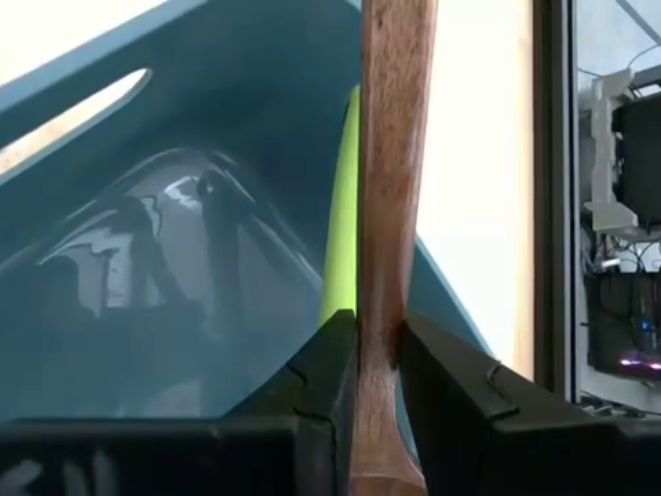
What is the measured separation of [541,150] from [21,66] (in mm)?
272

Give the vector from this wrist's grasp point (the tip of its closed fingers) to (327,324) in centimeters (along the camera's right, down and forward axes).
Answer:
(-1.1, -0.3, -1.4)

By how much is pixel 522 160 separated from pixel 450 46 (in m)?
0.08

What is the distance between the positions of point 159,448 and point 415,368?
62mm

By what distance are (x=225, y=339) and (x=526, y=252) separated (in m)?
0.20

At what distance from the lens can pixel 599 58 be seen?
2201 millimetres

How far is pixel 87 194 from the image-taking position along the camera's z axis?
0.13 meters

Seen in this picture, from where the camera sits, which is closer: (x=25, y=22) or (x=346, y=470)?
(x=346, y=470)

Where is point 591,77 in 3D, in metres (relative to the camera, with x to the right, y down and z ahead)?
(1.216, -0.792, 2.065)

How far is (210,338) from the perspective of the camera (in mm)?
152

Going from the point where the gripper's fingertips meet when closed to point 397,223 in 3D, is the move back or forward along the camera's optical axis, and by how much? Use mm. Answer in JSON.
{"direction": "back", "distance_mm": 23}

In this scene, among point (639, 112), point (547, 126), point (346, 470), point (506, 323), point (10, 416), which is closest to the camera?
point (346, 470)

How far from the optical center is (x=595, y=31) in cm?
221.9

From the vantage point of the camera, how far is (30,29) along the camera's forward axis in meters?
0.13

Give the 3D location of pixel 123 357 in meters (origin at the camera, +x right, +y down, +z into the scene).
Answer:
(-0.063, 0.034, 0.136)

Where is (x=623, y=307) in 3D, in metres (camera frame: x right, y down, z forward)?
(1.277, 0.262, 1.928)

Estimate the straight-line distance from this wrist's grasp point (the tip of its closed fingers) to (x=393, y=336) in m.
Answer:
0.01

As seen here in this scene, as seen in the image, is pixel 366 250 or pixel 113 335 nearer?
pixel 366 250

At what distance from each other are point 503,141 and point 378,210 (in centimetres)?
20.9

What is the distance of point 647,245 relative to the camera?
2.04 m

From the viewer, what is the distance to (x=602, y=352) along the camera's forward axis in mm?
1964

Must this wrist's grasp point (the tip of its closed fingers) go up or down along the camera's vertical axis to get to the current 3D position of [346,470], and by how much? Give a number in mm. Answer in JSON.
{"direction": "down", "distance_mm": 20}

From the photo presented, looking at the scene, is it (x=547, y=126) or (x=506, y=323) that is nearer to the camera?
(x=506, y=323)

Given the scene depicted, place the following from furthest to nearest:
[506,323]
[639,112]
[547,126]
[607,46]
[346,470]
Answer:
[607,46] → [639,112] → [547,126] → [506,323] → [346,470]

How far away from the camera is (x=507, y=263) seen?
25.8cm

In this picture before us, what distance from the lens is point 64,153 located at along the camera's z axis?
0.416 feet

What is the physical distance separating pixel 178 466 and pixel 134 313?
114 millimetres
